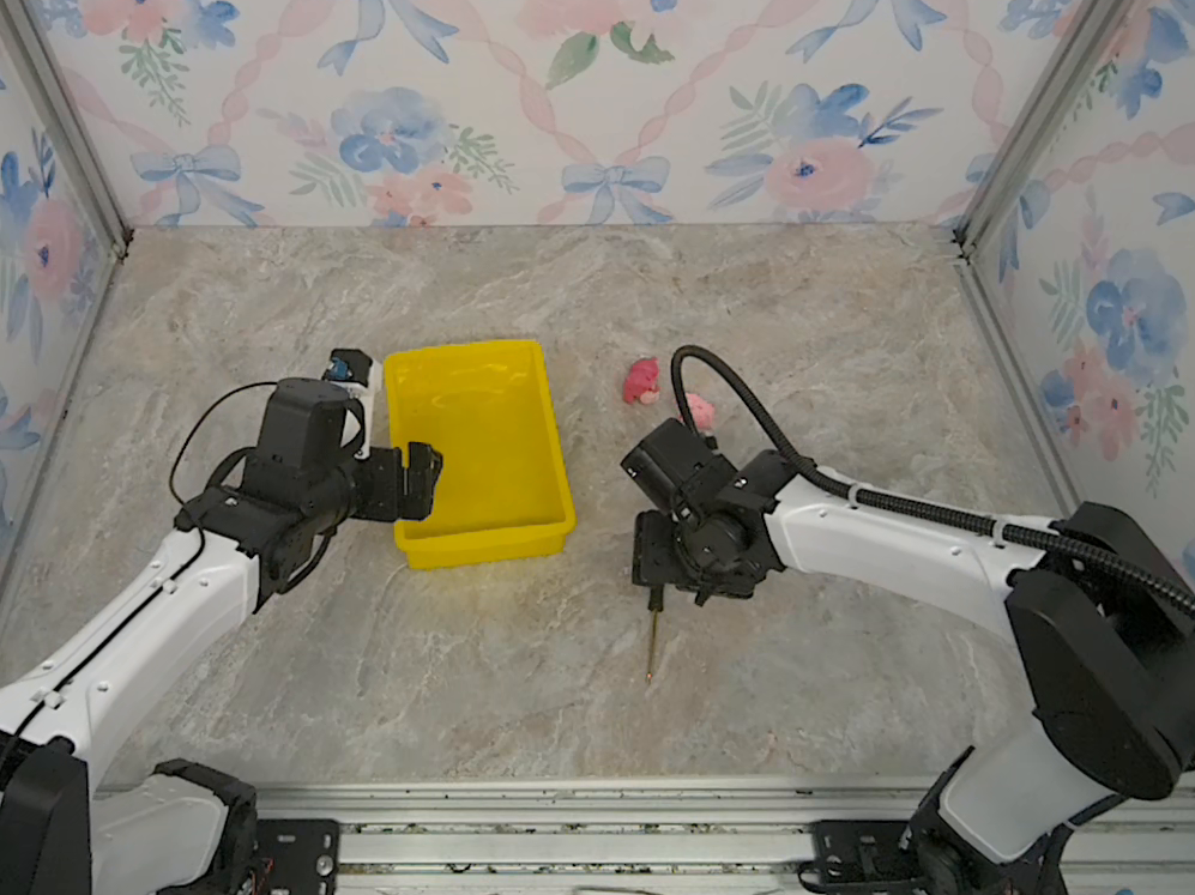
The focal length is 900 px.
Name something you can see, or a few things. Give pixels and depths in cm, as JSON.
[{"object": "dark pink small toy", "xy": [643, 383], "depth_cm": 103.0}]
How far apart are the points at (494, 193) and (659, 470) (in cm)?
57.7
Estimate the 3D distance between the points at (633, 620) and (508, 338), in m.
0.38
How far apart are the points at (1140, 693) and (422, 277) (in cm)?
87.6
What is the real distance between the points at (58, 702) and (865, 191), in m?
1.11
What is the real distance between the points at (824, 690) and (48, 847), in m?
0.69
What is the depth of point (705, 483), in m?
0.72
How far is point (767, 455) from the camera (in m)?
0.68
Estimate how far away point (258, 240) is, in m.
1.22
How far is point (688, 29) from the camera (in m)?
1.03
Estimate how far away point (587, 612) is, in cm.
90.1
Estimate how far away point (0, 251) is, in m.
0.99
